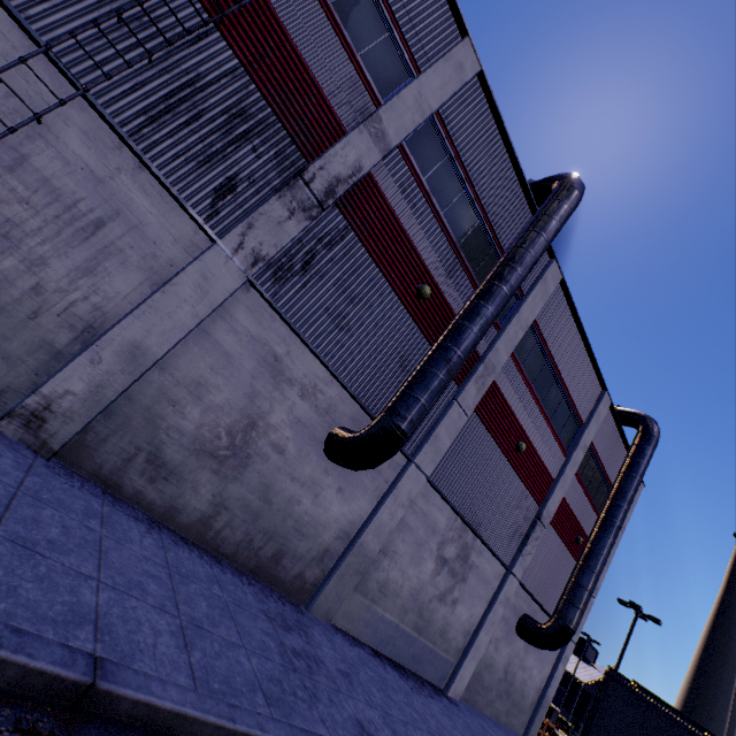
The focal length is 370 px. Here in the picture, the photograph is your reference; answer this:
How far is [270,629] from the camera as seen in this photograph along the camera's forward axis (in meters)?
6.98

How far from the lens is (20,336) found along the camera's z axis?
6.17 m

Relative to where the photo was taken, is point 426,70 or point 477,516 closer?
point 426,70

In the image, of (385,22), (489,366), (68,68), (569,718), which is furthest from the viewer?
(569,718)

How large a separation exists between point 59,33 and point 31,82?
38.1 inches

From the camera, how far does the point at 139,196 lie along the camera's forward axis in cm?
692

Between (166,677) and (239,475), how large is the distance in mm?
4744

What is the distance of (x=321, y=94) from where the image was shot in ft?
28.6

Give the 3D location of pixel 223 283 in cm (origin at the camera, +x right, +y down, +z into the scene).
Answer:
(-302, -177, 771)

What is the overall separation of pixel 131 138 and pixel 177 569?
7.77 m

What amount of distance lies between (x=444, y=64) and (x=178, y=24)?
7.07m

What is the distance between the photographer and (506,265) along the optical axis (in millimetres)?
10711

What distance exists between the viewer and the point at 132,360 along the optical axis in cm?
693

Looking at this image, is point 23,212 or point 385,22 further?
point 385,22

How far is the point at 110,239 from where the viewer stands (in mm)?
6734

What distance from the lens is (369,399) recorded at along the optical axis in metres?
10.4

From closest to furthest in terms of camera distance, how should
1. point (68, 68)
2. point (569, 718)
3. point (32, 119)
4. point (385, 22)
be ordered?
point (32, 119), point (68, 68), point (385, 22), point (569, 718)

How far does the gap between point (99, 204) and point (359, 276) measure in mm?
5621

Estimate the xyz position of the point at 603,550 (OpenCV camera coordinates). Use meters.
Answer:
(10.39, 8.06, 16.27)

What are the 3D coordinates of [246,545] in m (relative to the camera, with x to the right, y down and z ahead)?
(-2.89, 4.24, 8.77)

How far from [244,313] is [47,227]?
139 inches

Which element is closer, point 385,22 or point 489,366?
point 385,22

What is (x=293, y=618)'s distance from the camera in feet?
27.8
